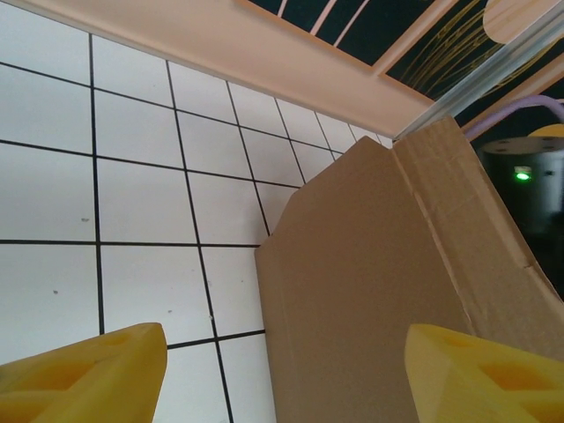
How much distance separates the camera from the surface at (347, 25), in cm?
Around 58.7 cm.
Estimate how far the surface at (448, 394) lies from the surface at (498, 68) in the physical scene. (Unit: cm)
Just about 88.5 cm.
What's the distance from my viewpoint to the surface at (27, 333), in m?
About 0.252 m from the camera.
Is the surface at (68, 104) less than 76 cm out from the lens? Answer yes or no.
yes
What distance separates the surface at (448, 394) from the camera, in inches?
2.9 in, roughly.
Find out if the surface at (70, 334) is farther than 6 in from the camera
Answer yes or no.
yes
